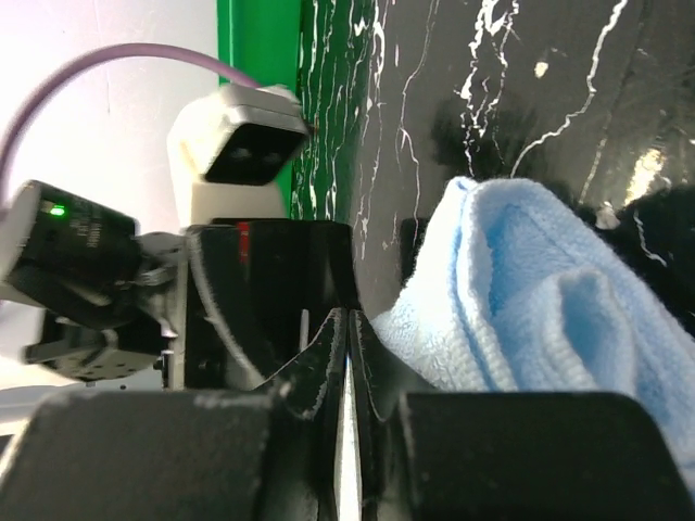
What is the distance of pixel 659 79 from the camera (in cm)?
9.1

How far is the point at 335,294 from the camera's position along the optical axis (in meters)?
0.21

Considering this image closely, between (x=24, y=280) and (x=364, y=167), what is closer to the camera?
(x=24, y=280)

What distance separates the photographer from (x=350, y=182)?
0.28m

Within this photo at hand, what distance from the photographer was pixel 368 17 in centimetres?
23.8

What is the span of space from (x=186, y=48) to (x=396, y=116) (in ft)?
1.74

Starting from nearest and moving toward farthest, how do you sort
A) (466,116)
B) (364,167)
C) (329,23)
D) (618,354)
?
(618,354), (466,116), (364,167), (329,23)

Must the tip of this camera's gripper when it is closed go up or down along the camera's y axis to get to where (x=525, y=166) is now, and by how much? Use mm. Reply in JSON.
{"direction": "up", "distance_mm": 50}

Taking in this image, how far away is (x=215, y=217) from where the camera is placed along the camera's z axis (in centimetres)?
20.5

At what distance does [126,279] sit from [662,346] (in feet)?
0.77

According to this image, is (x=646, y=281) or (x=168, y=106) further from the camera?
(x=168, y=106)

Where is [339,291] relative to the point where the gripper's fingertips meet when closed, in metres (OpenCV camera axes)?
(-0.005, -0.006, 0.066)

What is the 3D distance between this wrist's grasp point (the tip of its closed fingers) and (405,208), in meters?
0.08

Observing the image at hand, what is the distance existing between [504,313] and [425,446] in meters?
0.08

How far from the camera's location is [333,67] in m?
0.30

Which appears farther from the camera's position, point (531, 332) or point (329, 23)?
point (329, 23)

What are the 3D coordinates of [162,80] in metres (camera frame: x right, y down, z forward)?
(-0.277, -0.270, 0.617)

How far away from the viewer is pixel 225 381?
0.611ft

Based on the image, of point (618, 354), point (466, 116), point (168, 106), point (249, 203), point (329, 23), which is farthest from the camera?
point (168, 106)

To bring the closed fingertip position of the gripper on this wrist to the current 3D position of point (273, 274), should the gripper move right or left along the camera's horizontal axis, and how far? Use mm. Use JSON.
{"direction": "left", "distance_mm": 36}

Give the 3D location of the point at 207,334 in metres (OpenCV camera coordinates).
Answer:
(-0.062, 0.030, 0.184)

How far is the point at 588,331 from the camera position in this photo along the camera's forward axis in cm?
9.9

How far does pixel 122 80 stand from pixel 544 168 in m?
0.66

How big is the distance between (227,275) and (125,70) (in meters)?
0.58

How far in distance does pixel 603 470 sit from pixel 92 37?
729mm

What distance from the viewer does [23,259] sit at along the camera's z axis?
0.19 metres

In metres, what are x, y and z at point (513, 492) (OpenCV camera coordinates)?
(0.011, 0.016, 0.030)
